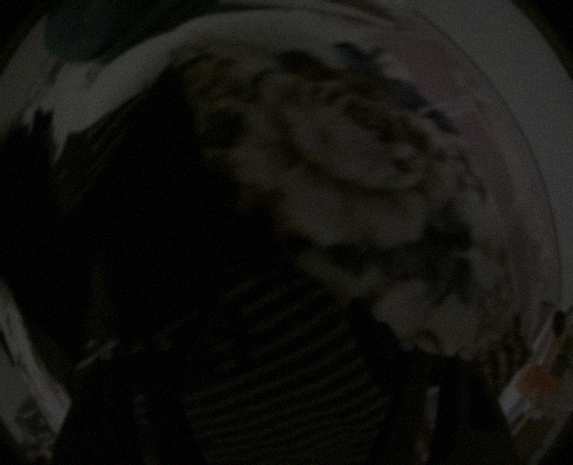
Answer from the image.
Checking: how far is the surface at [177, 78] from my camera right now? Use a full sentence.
The scene depth at the surface at [177, 78] is 20.3 cm.
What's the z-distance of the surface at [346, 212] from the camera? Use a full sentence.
From the viewpoint of this photo, the surface at [346, 212] is 19.4 cm away.
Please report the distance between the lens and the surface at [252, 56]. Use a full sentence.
From where the picture was taken, the surface at [252, 56] is about 19.8 cm away.
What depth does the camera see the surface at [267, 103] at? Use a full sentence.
In this image, the depth of the surface at [267, 103] is roughly 19.5 cm.
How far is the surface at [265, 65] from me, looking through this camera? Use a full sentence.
The camera sees the surface at [265, 65] at a depth of 19.8 cm.
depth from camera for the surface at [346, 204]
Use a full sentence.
The surface at [346, 204] is at a depth of 19.4 cm.
